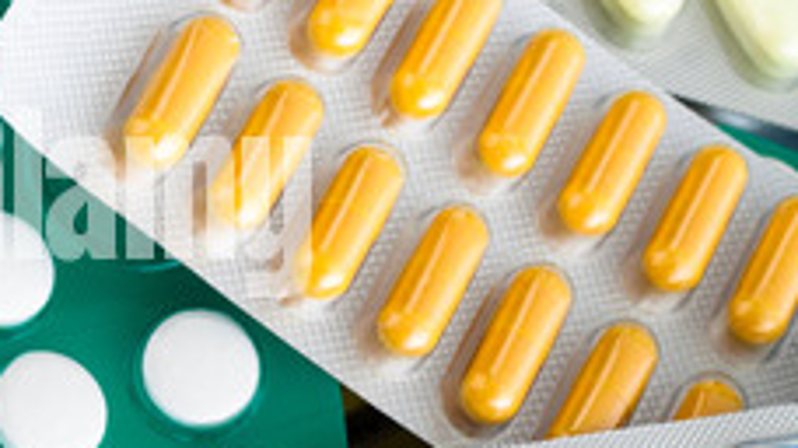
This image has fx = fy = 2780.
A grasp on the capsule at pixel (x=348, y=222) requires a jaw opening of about 0.5 centimeters.
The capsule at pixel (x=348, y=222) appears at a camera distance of 23.3 centimeters.
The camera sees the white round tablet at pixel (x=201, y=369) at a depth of 23.5 centimeters.
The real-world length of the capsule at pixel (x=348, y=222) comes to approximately 1.4 centimeters.
